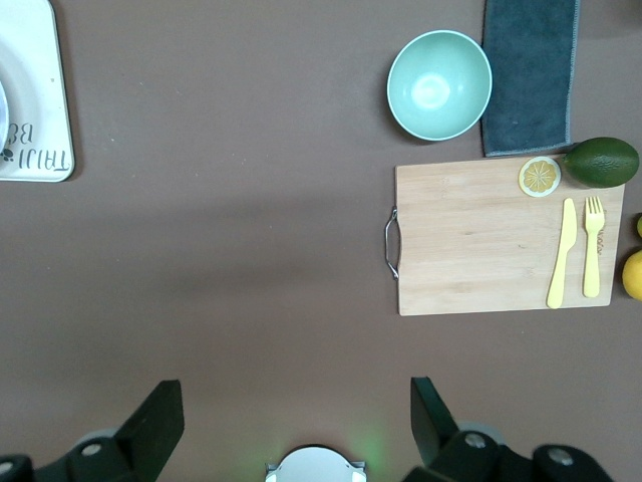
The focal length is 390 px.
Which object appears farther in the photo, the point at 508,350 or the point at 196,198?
the point at 508,350

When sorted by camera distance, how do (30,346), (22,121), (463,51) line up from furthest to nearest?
(30,346)
(22,121)
(463,51)

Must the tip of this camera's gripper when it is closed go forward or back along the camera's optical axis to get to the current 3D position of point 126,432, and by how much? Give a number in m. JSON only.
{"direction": "back", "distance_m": 0.050}

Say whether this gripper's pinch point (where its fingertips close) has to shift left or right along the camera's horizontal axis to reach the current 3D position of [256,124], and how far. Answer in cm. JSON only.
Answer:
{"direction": "left", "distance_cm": 8.7}

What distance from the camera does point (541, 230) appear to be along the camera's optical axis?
577 mm

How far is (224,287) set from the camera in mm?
627

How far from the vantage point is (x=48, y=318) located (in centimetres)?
65.3

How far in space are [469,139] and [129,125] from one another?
1.641 feet

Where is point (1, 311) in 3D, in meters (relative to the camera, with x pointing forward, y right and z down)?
(0.653, -0.546, 0.117)

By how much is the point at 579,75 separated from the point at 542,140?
0.314 feet

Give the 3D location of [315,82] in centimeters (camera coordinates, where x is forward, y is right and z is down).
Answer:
(54.9, -1.1, -22.6)

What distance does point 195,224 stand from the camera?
605mm

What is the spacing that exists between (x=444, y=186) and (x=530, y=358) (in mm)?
327

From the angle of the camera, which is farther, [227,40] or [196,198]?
[196,198]

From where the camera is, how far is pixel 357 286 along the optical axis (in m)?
0.62

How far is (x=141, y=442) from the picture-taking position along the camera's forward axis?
0.378ft

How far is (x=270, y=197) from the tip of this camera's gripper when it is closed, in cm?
45.1

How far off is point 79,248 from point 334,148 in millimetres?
438

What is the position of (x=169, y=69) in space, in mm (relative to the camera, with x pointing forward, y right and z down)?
(551, -220, -247)

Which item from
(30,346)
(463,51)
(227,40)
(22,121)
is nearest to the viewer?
(463,51)

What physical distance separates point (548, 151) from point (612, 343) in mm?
337

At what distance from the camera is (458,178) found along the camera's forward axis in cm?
56.4

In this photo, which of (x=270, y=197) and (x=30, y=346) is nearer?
(x=270, y=197)

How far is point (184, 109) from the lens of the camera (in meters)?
0.56

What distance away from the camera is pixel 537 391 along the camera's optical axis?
0.65m

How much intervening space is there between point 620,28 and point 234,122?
0.54 m

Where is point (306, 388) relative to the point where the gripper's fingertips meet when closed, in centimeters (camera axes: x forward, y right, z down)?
(50.1, -1.8, 19.0)
